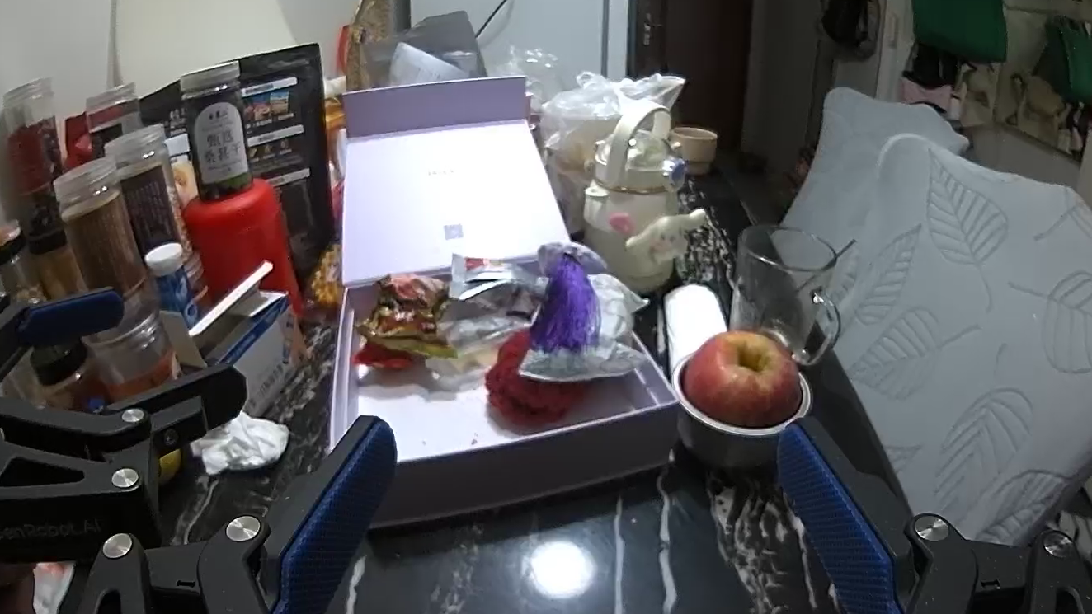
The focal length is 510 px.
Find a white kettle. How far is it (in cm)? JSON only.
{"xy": [637, 227], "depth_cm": 48.4}
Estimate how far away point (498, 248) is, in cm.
48.2
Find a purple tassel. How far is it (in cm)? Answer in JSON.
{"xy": [567, 316], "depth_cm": 35.0}
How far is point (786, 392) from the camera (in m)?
0.302
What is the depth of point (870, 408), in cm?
47.4
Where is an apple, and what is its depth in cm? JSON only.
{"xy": [742, 380], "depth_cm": 30.1}
